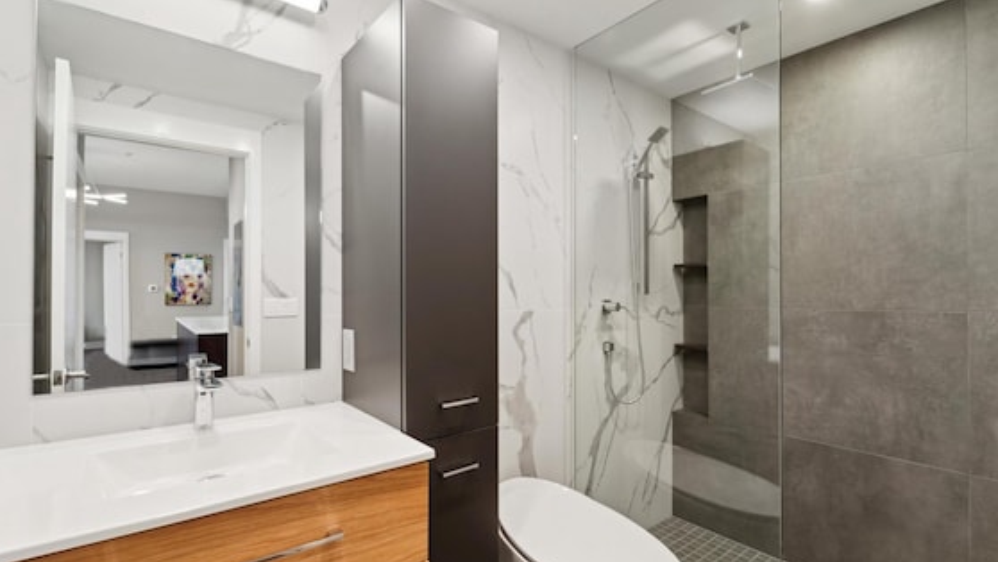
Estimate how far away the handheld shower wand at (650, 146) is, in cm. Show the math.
Edges: (660, 126), (640, 180)
Real span ≈ 25.2 cm
Apparent span = sqrt((660 - 640)^2 + (180 - 126)^2) = 58 px
Focal length ≈ 470 px
Depth = focal length * real span / apparent span = 470 * 25.2 / 58 = 204.2 cm
